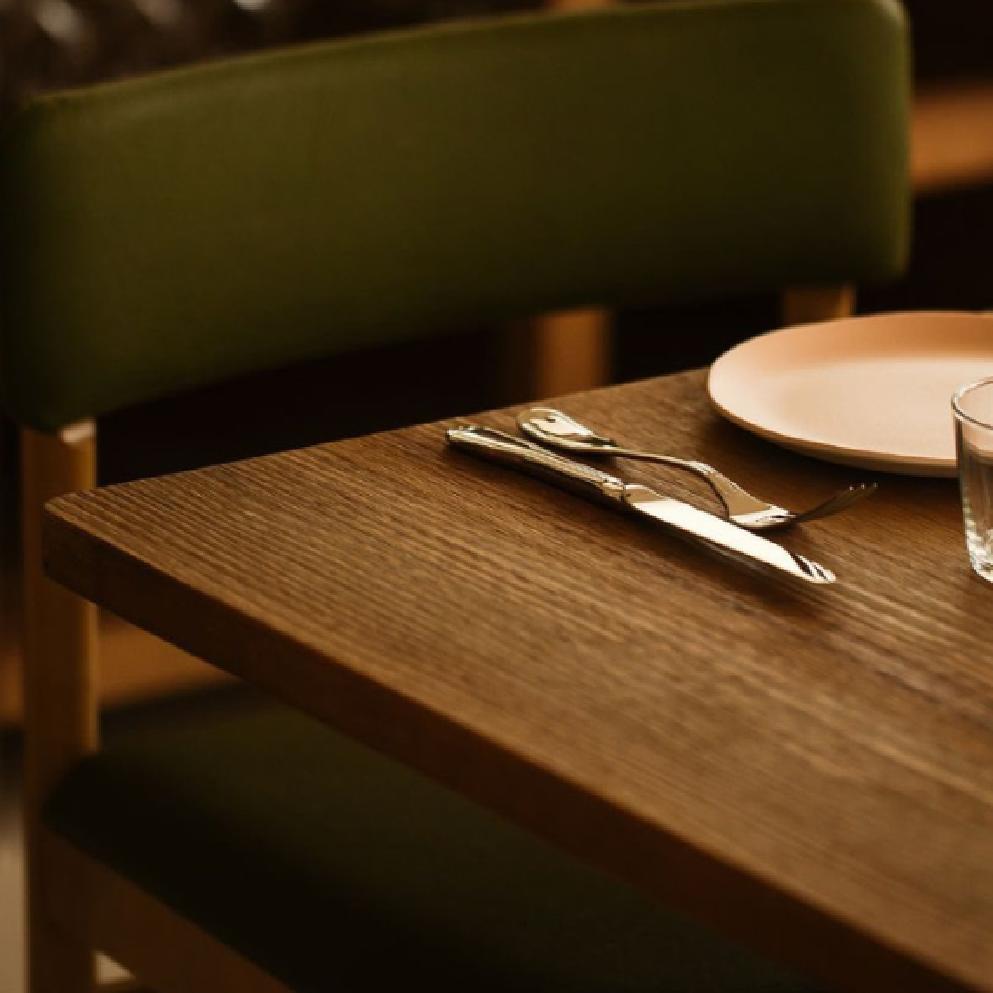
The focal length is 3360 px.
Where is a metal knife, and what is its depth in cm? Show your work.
Location: (640, 503)
Opposite edges: (453, 426), (835, 579)
Size in pixels = √((835 − 453)² + (579 − 426)²) = 412 px
True size ≈ 16.2 cm
Distance = focal length × true size ÷ size in pixels = 3360 × 16.2 ÷ 412 = 132.1 cm
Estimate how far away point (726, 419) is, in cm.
143.8
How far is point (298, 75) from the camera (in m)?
1.713
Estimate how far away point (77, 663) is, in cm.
168.8
